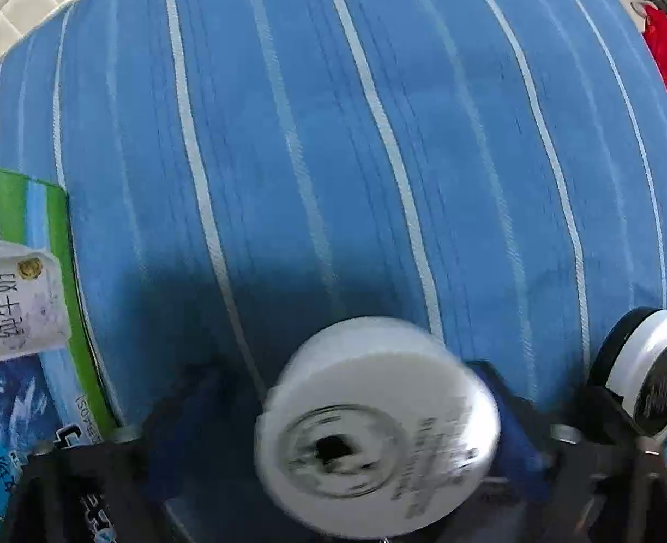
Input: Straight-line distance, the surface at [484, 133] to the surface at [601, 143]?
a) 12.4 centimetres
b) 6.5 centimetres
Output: b
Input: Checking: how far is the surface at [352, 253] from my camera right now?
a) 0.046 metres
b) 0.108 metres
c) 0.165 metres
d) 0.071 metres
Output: b
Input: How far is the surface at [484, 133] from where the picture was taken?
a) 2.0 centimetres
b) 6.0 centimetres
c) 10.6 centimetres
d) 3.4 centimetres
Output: c
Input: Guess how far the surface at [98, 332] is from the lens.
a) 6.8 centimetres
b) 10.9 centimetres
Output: b
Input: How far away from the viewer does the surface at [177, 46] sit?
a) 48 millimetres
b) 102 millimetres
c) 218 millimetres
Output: b
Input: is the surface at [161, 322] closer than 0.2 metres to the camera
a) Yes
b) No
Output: a
